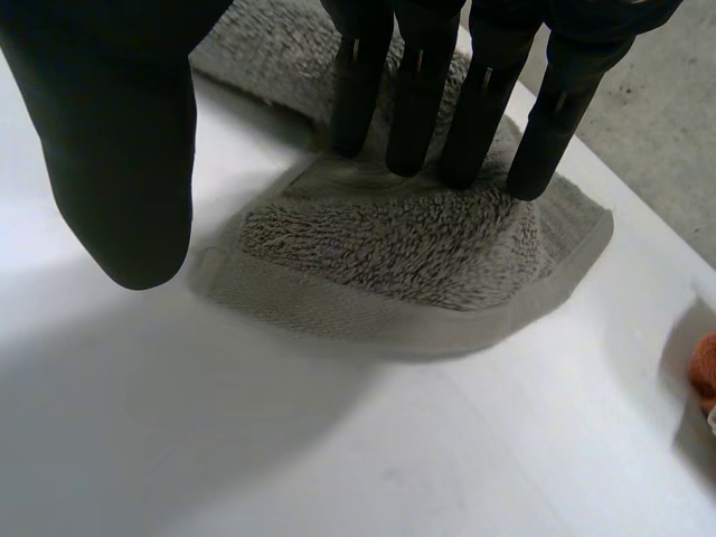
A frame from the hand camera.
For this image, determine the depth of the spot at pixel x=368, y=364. 0.155 m
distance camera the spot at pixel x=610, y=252 0.357 m
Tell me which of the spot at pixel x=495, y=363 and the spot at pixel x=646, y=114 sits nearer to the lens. The spot at pixel x=495, y=363
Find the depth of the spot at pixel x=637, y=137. 0.561 m
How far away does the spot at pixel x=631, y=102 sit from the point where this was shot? 0.556 m
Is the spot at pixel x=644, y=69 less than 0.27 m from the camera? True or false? False
